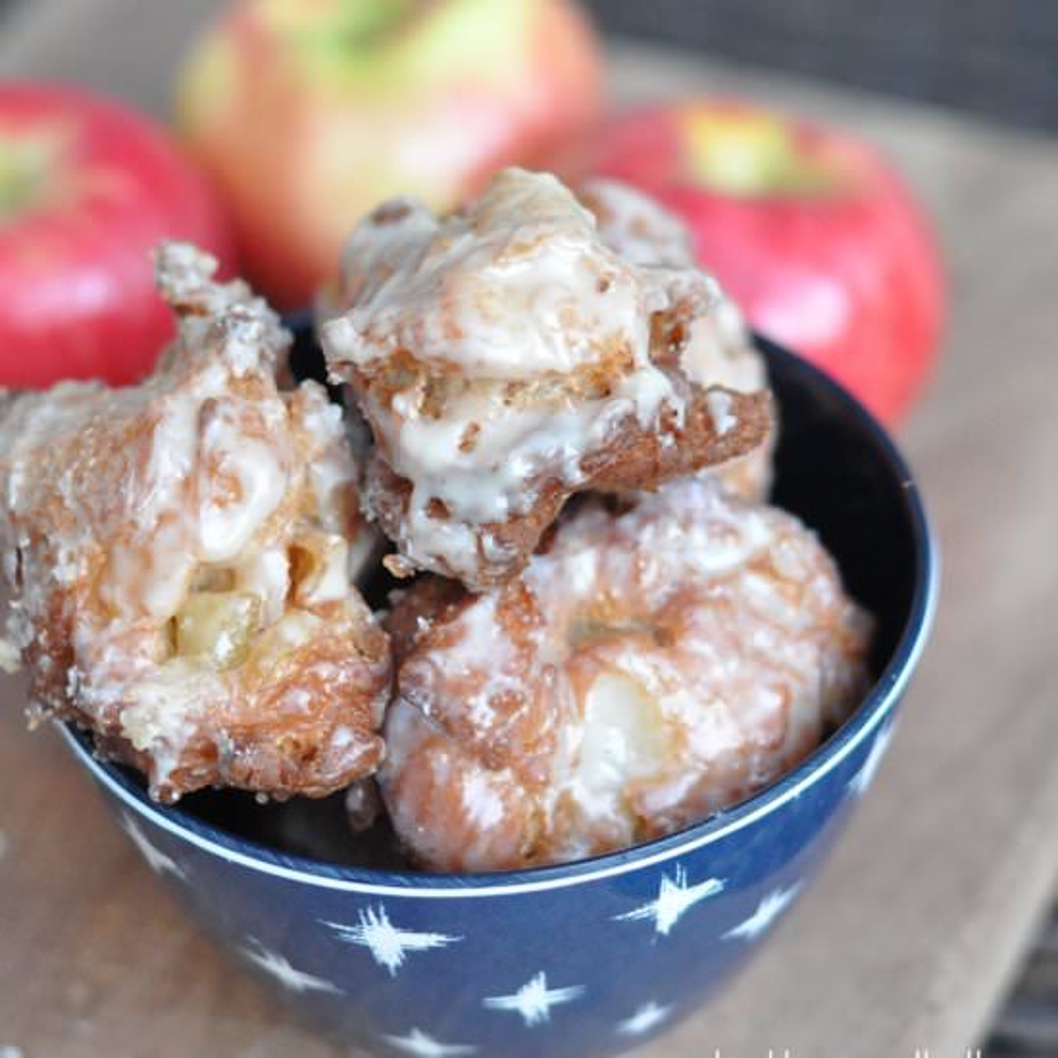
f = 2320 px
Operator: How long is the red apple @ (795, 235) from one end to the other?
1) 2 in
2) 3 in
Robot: 2)
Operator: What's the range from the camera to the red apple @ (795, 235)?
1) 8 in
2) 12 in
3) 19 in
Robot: 3)
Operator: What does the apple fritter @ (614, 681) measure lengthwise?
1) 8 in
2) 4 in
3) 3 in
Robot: 3)
